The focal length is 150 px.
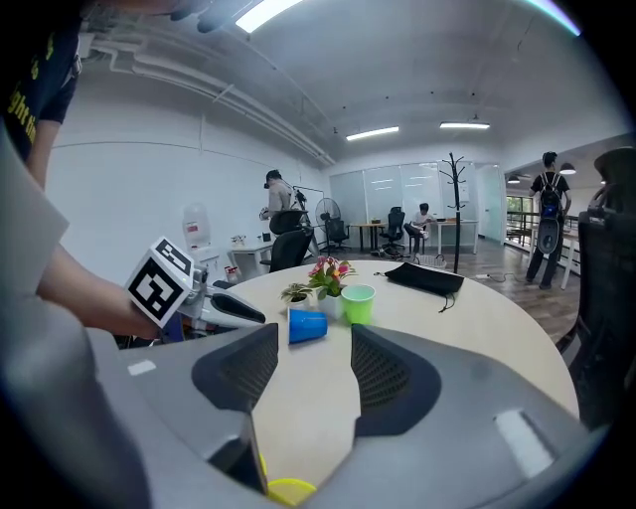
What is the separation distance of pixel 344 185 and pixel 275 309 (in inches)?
186.29

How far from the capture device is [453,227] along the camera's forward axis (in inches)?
127.68

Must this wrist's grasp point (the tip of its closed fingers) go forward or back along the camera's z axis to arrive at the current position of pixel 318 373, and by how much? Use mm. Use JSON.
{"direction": "forward", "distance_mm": 99}

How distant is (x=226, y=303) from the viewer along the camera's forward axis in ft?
0.720

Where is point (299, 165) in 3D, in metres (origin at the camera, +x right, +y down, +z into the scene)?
(-0.435, -2.241, 3.572)

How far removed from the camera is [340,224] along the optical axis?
423.3 cm

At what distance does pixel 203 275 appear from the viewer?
18.5 cm

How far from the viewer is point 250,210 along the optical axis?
7.517ft

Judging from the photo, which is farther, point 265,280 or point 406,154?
point 406,154

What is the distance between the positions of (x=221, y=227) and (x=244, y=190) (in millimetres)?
747

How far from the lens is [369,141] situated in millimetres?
3789

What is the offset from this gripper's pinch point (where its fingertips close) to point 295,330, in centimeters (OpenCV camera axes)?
(-3.2, 9.4, 15.2)

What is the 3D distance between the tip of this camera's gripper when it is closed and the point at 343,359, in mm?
190

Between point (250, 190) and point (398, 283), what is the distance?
99.57 inches

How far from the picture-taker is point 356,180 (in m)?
4.256

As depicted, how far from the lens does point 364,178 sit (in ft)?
13.589

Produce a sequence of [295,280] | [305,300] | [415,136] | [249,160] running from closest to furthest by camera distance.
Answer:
1. [305,300]
2. [295,280]
3. [249,160]
4. [415,136]

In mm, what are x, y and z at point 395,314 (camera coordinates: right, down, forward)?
(190, 152, 323)

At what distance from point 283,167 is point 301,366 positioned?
353.0cm

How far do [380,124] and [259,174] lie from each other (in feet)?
11.813

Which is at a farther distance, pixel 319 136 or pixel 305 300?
pixel 319 136

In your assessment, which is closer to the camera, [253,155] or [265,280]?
[265,280]

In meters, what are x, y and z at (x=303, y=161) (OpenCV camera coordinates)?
(-0.351, -2.480, 3.753)

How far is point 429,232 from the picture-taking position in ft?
11.500

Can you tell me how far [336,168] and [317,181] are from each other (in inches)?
30.36

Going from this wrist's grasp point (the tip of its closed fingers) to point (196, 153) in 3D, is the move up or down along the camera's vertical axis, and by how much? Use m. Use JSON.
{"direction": "up", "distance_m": 1.313}

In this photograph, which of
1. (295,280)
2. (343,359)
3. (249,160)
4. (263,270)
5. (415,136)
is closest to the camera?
(343,359)
